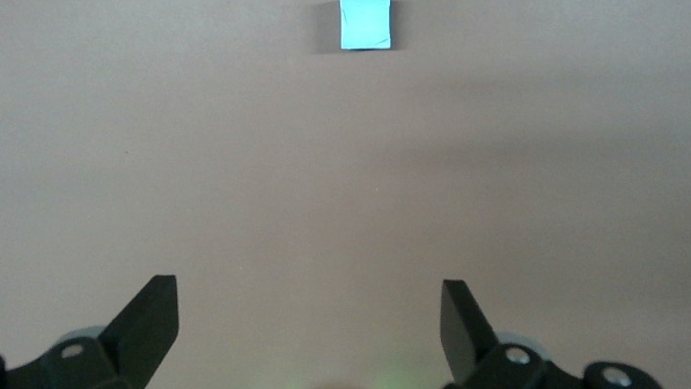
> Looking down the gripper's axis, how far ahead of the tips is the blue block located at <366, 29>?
378 mm
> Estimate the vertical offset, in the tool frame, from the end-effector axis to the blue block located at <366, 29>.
155 mm up
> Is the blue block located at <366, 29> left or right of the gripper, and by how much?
43 mm to the right
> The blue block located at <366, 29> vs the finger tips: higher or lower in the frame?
higher
